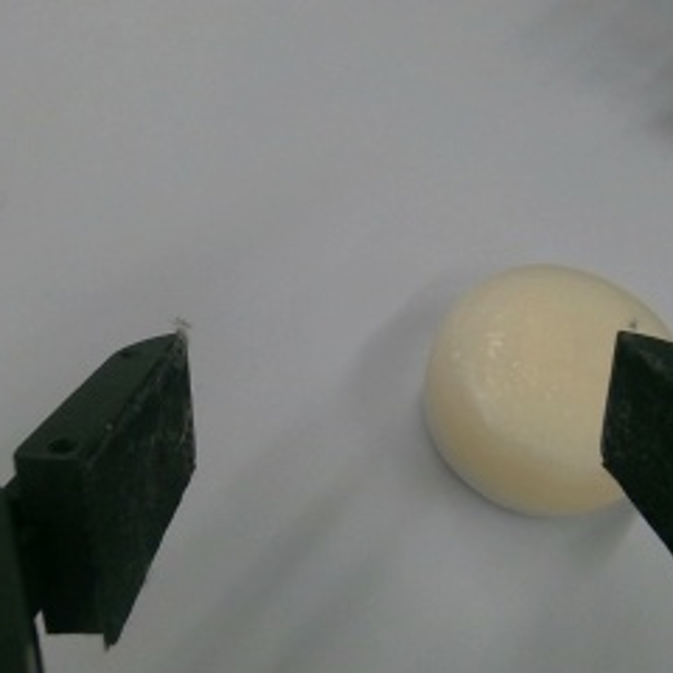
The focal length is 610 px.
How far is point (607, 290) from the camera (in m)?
0.165
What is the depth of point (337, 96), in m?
0.262
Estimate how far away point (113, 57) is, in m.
0.273
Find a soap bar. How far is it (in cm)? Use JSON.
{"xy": [520, 363], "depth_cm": 15.0}
